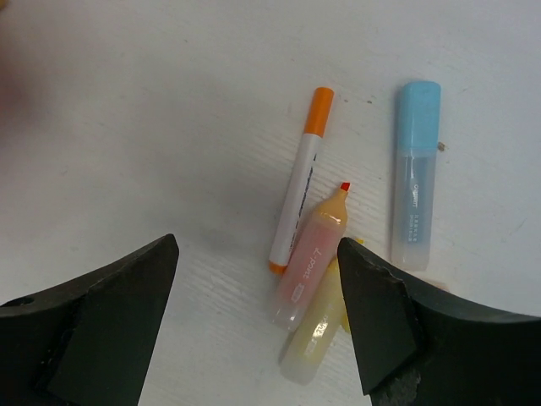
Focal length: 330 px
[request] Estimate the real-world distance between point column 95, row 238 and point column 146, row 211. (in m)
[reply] 0.041 m.
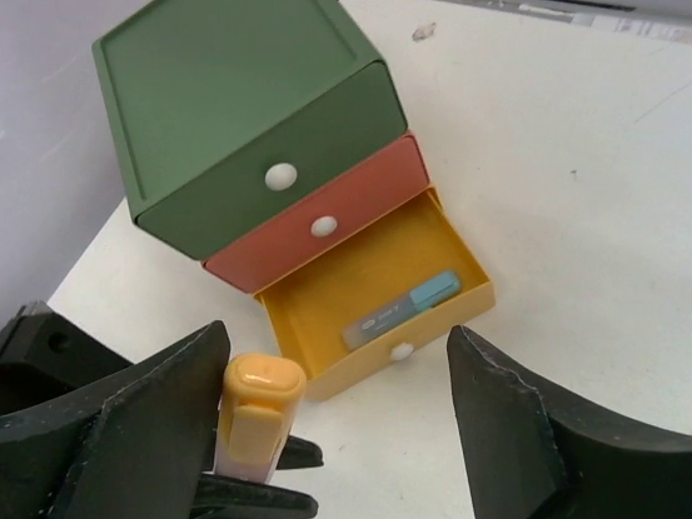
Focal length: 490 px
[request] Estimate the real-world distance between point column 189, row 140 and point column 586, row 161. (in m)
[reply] 0.350 m.
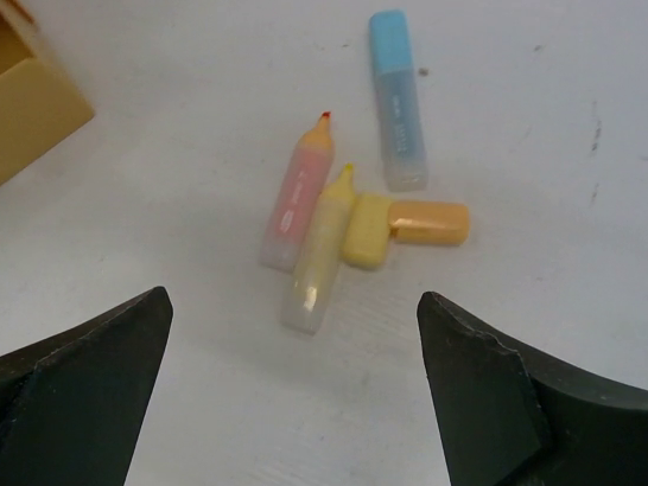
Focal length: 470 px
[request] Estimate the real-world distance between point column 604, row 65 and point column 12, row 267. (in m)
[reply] 0.399 m.
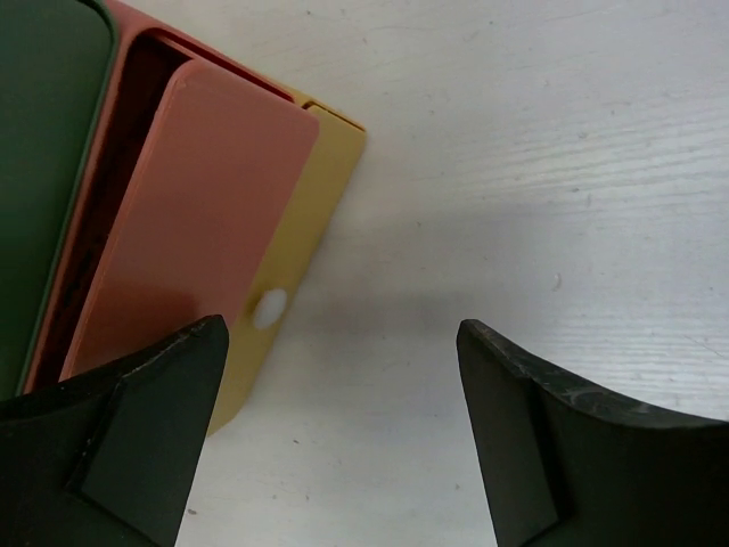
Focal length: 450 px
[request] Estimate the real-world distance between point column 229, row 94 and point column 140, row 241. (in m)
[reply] 0.044 m.
